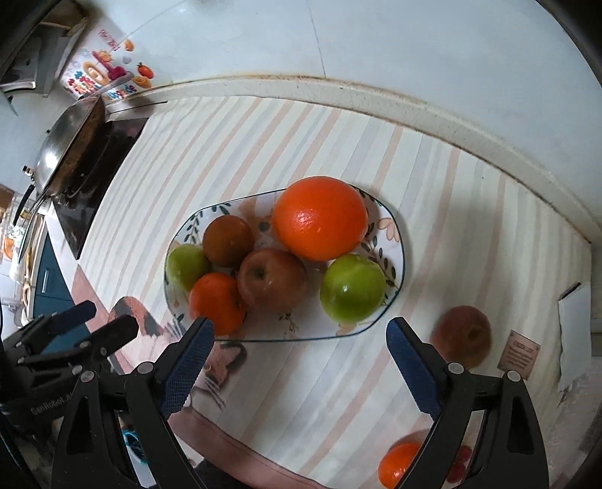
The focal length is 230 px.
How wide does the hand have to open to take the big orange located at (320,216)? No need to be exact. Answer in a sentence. The big orange located at (320,216) has a width of 8 centimetres.
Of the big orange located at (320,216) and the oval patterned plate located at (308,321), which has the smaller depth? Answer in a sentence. Between the big orange located at (320,216) and the oval patterned plate located at (308,321), the one that comes first in depth is the big orange.
